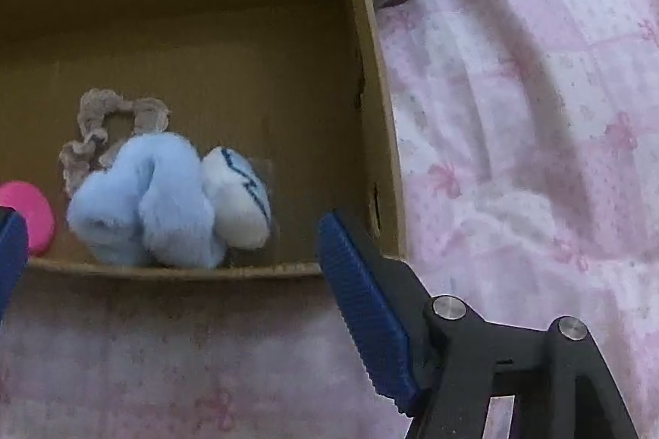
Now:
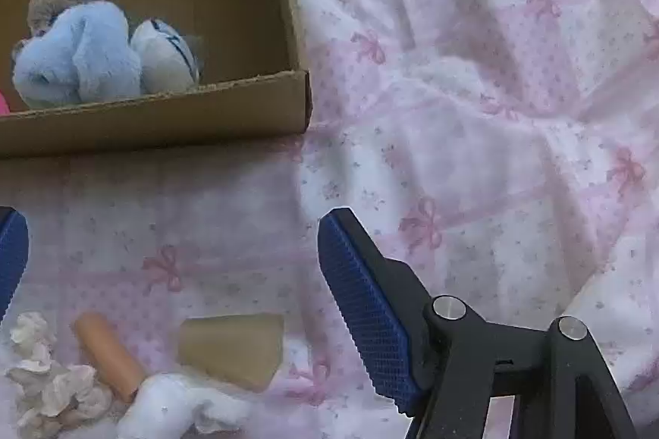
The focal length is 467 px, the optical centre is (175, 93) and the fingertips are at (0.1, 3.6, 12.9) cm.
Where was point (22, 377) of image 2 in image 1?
out of view
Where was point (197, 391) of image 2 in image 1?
out of view
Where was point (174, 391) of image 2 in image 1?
out of view
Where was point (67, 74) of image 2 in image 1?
[130, 221]
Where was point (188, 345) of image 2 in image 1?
out of view
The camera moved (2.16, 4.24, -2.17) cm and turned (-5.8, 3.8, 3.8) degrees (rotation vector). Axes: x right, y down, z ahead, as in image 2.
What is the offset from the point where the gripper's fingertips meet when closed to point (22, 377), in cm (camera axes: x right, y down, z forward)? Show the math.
Same point in image 1: out of view, so can't triangulate
Estimated depth ~ 17.5 cm
Right of the camera ~ -7.0 cm
Down from the camera ~ 12.8 cm
Offset = (right, down, depth) - fingertips = (-7.0, 12.8, 17.5) - (0.1, 3.6, 12.9) = (-7.1, 9.2, 4.6) cm
Between the fingers? no
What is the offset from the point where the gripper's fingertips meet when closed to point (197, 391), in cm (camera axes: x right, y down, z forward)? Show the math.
Same point in image 1: out of view, so can't triangulate
Estimated depth ~ 16.4 cm
Right of the camera ~ 0.9 cm
Down from the camera ~ 12.3 cm
Offset = (right, down, depth) - fingertips = (0.9, 12.3, 16.4) - (0.1, 3.6, 12.9) = (0.8, 8.7, 3.5) cm
Between the fingers? no
